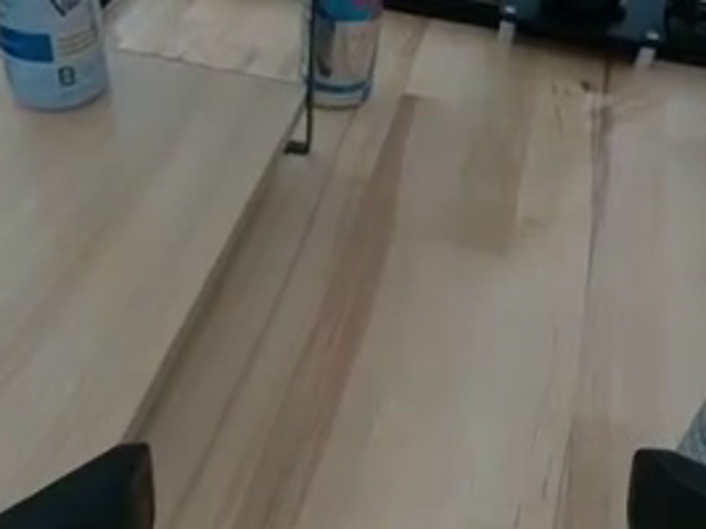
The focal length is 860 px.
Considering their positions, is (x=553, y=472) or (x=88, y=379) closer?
(x=88, y=379)

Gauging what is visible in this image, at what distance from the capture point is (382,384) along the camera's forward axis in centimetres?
42.8

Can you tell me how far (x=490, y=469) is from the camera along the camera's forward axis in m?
0.394

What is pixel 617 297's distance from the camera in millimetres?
489

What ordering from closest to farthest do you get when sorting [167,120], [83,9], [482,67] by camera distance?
[83,9] → [167,120] → [482,67]

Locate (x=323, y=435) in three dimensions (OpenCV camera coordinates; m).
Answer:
(-0.014, 0.081, 0.401)

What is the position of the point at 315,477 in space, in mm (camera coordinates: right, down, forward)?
(-17, 97, 384)

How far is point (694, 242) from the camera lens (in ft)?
1.741

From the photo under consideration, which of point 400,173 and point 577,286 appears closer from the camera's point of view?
point 577,286

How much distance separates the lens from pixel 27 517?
0.079 m

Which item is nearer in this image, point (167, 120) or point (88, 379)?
point (88, 379)

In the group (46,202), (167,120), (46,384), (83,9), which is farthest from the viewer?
(167,120)

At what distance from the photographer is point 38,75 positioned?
0.484 meters

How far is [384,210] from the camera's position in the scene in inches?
20.92

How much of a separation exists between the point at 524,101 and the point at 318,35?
161mm

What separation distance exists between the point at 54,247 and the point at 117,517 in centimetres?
35.3

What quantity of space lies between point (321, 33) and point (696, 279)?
11.21 inches

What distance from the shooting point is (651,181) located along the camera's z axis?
1.888ft

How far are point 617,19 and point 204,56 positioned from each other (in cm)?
32.0

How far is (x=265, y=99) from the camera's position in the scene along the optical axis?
1.738 feet

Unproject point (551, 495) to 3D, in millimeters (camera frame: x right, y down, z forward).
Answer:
(91, 106, 386)

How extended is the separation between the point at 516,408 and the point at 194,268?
0.567 feet

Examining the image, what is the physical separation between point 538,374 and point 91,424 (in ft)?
0.739
